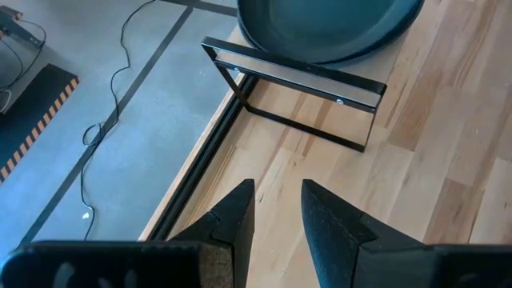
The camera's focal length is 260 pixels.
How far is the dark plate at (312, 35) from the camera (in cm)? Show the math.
Physical size ≈ 15.6 cm
Opposite edges: (242, 32), (403, 32)
Size in pixels = 403 - 242 = 161 px
Depth = focal length · physical size / size in pixels = 260 · 15.6 / 161 = 25.2 cm
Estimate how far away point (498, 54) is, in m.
0.383
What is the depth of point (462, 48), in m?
0.400
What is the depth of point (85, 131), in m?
1.756
